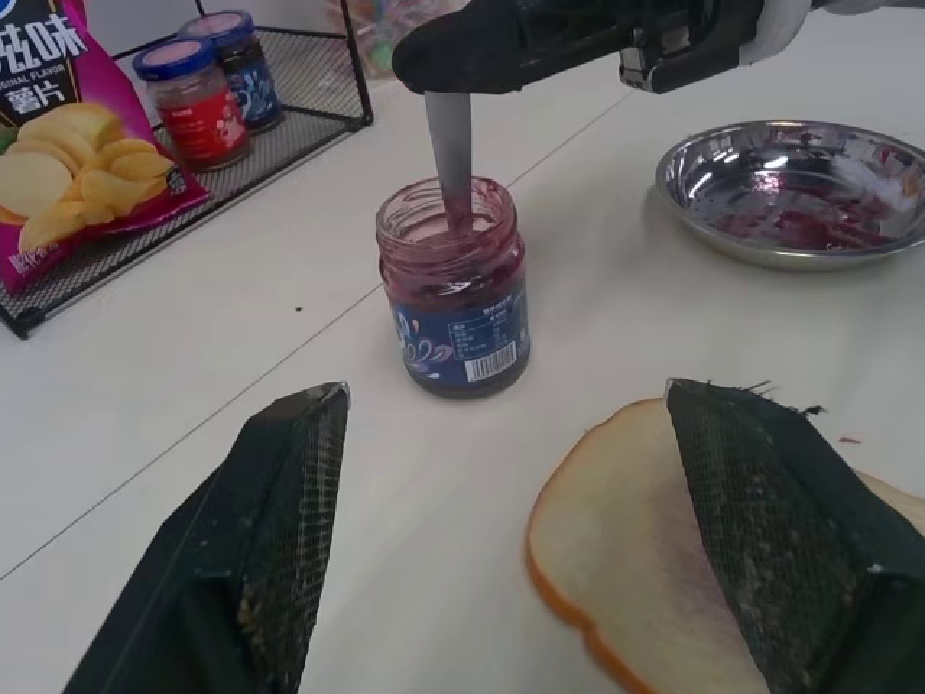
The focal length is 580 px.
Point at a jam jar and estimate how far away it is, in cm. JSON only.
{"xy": [453, 288], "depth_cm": 20.2}
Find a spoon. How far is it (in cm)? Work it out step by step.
Location: (450, 166)
Edges: (447, 93), (451, 219)
Size in pixels = √((451 - 447)² + (219 - 93)²) = 126 px
Real size ≈ 4.4 cm
Depth = focal length · real size / size in pixels = 580 · 4.4 / 126 = 20.3 cm
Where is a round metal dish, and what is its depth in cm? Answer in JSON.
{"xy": [794, 172], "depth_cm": 32.4}
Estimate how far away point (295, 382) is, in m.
0.27
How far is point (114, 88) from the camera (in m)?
0.33
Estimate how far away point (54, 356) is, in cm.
30.4
